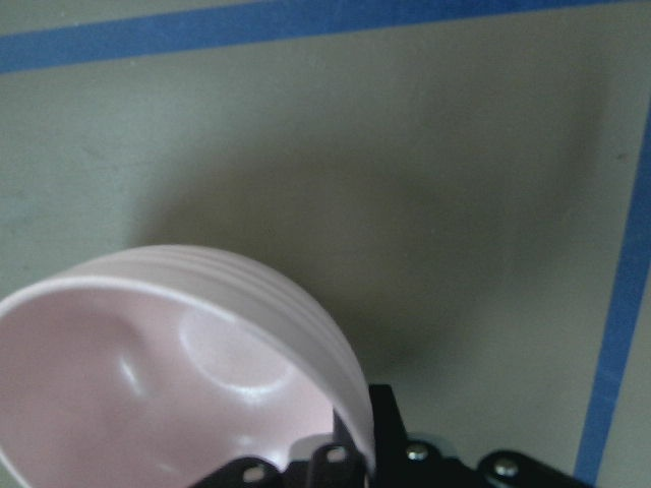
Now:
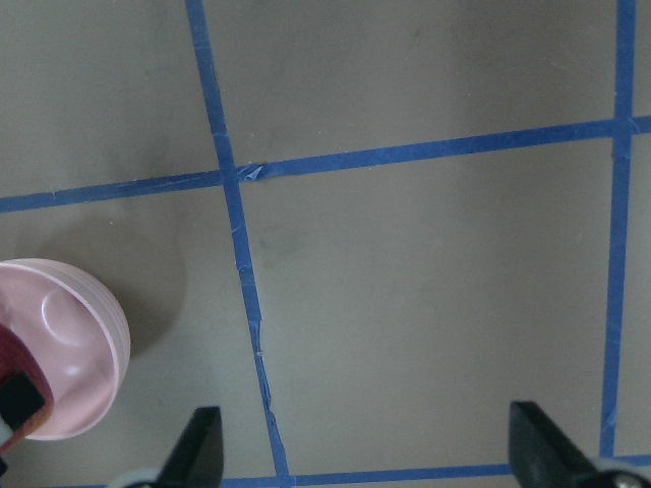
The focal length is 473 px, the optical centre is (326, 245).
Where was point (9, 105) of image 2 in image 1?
out of view
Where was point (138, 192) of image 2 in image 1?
out of view
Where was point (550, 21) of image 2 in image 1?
out of view
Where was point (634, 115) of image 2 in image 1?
out of view
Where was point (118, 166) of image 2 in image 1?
out of view
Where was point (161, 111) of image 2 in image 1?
out of view
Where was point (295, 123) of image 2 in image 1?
out of view
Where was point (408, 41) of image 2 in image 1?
out of view
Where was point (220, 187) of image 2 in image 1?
out of view
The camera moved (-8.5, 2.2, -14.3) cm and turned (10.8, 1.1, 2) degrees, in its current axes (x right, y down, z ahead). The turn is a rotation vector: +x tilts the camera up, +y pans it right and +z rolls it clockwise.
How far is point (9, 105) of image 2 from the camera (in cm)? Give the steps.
Match in image 1: out of view, so can't triangulate
Estimated depth: about 29.2 cm
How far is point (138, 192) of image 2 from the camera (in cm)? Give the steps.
Match in image 1: out of view, so can't triangulate
Estimated depth: about 30.2 cm
